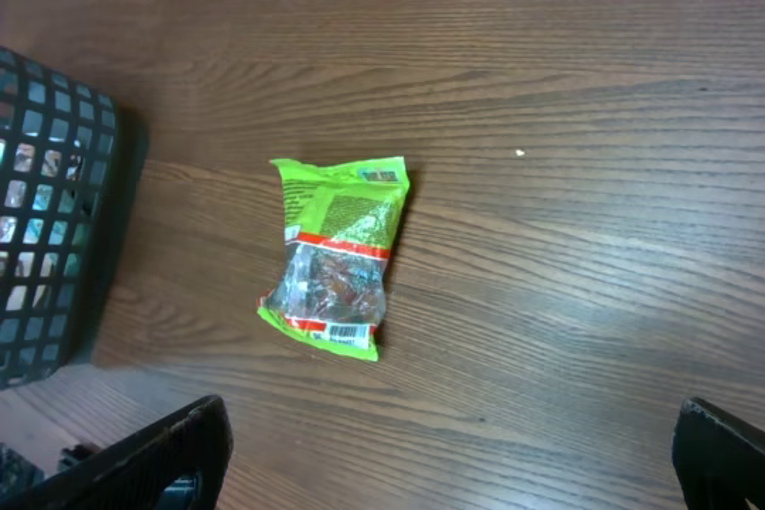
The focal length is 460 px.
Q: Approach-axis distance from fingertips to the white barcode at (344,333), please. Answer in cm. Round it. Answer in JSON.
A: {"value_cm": 26}
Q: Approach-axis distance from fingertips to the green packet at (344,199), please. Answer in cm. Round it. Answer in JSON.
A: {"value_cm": 31}
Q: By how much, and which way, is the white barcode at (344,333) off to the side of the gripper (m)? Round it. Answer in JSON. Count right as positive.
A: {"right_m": -0.09}
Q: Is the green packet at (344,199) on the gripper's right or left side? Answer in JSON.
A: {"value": "left"}
